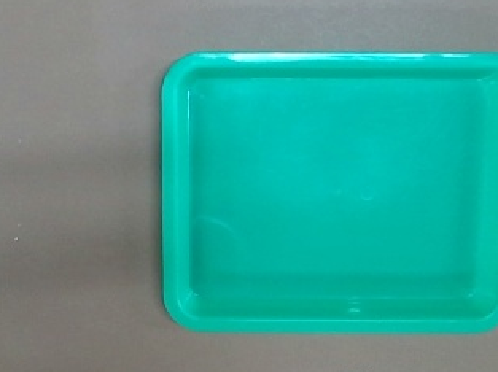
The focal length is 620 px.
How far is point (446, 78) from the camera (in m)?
0.573
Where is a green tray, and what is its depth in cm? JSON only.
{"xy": [346, 188], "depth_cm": 59.3}
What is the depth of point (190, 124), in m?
0.586
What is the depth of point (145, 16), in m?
0.573
